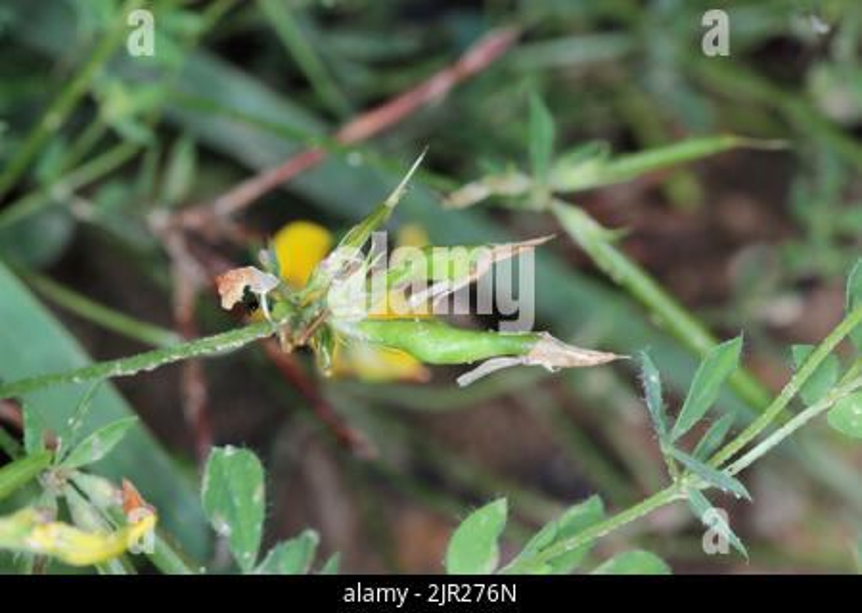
the green seed pod at (474,345) real width: 3 mm
the reddish brown stem at (357,129) est. width: 2 mm
the plant stem at (650,295) grasp width: 2 mm
the green seed pod at (474,345) end-to-end length: 17 mm
the green seed pod at (474,345) range from camera: 121 mm
